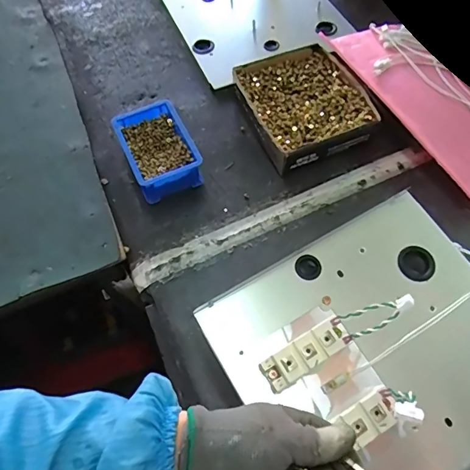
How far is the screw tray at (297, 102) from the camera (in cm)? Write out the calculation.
Endpoints: (254, 128), (361, 84)
Physical span ≈ 18.9 cm
Apparent span = √((361 - 254)² + (128 - 84)²) = 116 px
Focal length ≈ 430 px
Depth = focal length · physical span / apparent span = 430 · 18.9 / 116 = 70.1 cm
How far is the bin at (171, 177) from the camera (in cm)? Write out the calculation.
Endpoints: (142, 107), (178, 191)
Physical span ≈ 14.2 cm
Apparent span = √((178 - 142)² + (191 - 107)²) = 91 px
Depth = focal length · physical span / apparent span = 430 · 14.2 / 91 = 67.1 cm
